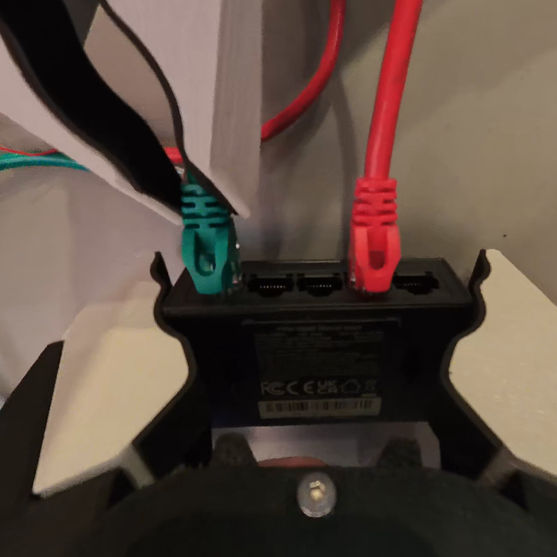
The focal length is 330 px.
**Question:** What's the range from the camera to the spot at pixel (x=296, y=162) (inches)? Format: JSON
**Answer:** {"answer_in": 5.5}

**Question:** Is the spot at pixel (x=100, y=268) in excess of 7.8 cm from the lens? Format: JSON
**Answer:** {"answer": true}

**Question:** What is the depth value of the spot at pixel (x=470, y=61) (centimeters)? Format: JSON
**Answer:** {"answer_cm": 12.3}

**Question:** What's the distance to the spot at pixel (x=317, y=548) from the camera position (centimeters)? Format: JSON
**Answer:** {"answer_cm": 4.5}

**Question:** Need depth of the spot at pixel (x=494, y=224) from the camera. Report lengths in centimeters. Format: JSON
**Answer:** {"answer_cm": 13.1}

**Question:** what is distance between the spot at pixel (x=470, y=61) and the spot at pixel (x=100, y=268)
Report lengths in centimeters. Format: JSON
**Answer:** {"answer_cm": 18.4}

